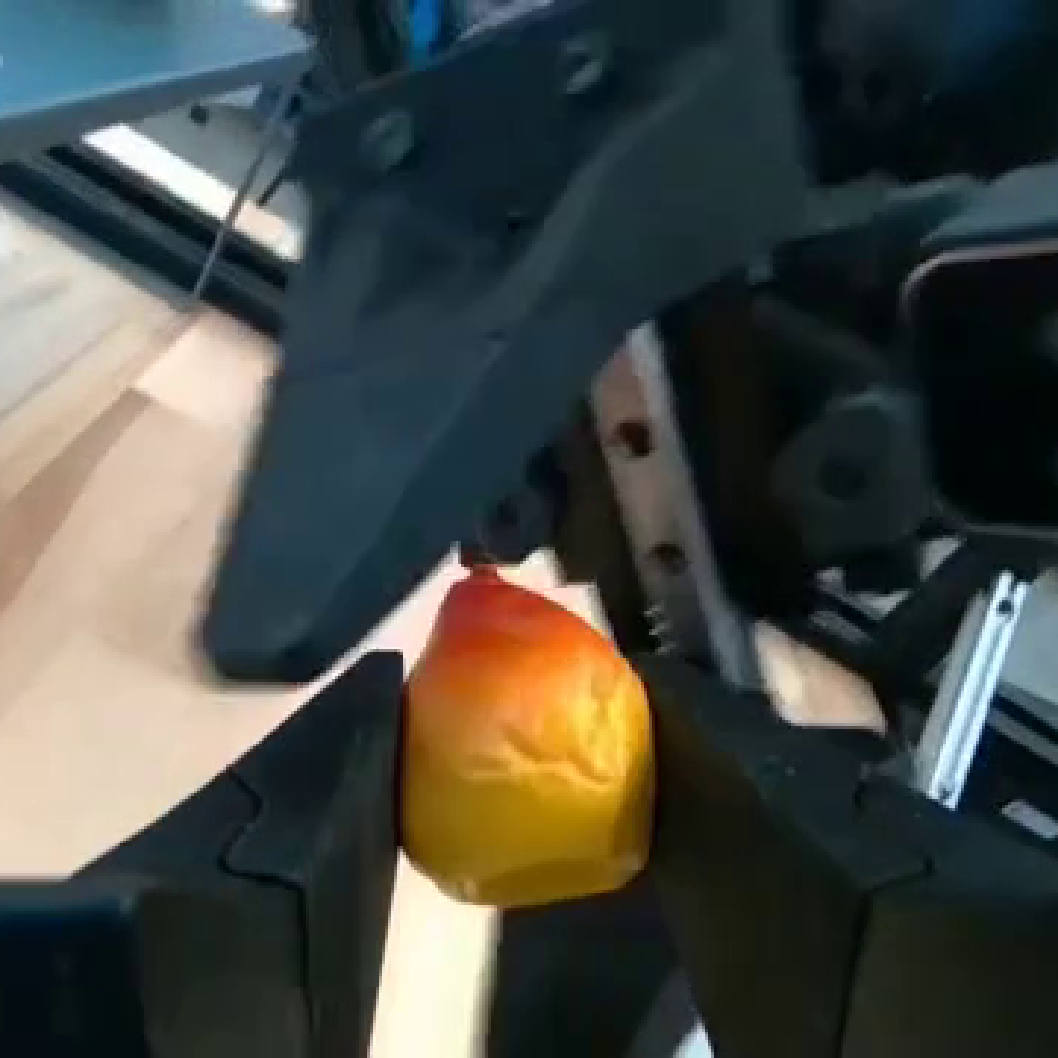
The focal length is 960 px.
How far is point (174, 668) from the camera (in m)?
0.329
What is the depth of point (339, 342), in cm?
9.7
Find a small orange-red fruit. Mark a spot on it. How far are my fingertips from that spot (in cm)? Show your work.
Where the fingertips would meet: pixel (522, 704), depth ≈ 11.0 cm
Small orange-red fruit: pixel (521, 736), depth ≈ 9.0 cm
Forward = object depth - fingertip depth = 9.0 - 11.0 = -2.0 cm
Right of the fingertips ≈ -0.2 cm
Down from the fingertips ≈ 0.0 cm
Total distance = √(forward² + right² + down²) = √((-2.0)² + (-0.2)² + 0.0²) = 2.0 cm
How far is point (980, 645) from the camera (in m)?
0.552
